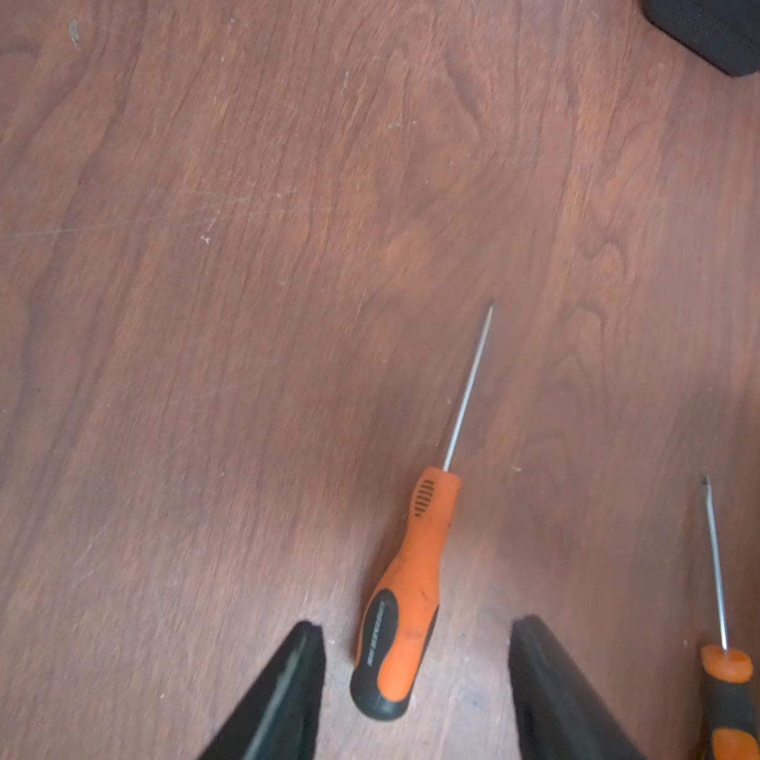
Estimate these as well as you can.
Advance the TCP 9 cm along its approach direction: would it remain short of the screwdriver @ (403, 608)?
No
